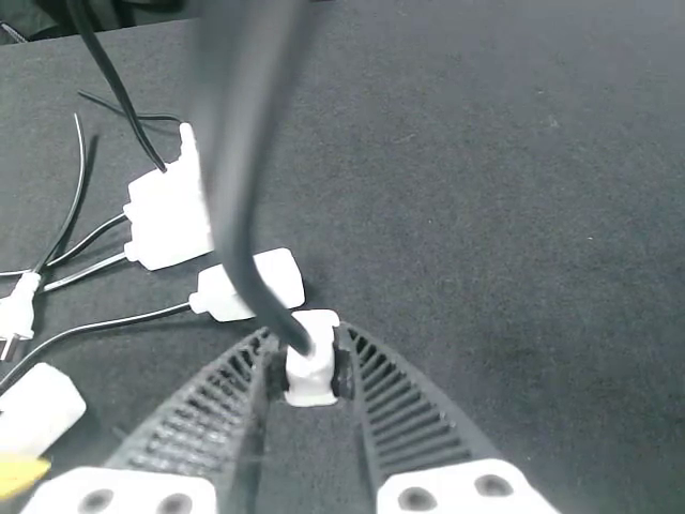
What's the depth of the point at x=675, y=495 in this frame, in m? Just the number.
0.187
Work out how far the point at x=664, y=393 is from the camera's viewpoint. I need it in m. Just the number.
0.205
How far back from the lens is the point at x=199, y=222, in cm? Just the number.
26.5
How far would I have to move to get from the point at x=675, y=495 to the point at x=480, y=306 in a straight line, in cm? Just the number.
10.4
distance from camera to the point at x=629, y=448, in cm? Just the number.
19.7
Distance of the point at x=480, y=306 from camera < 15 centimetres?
nope
